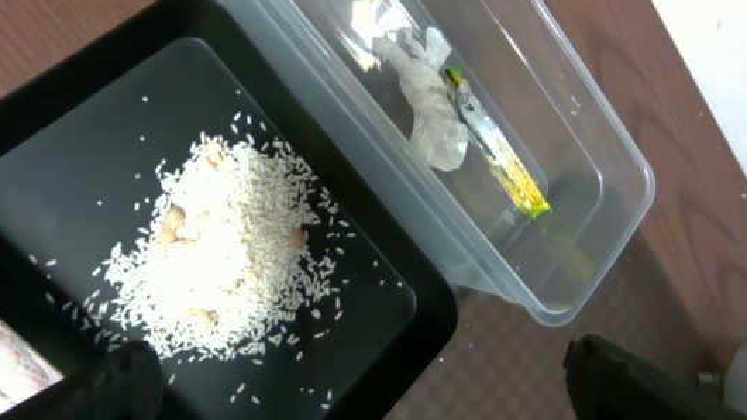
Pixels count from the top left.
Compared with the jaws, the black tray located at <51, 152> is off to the left.
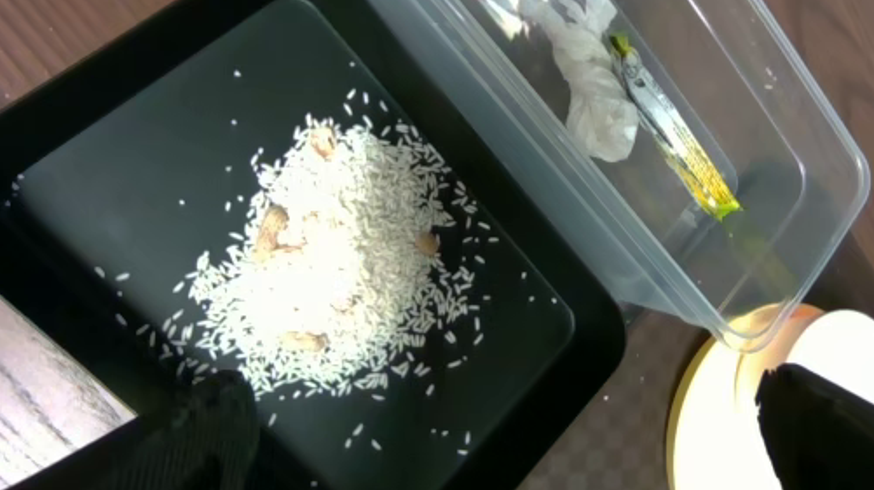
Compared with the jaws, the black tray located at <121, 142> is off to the left.
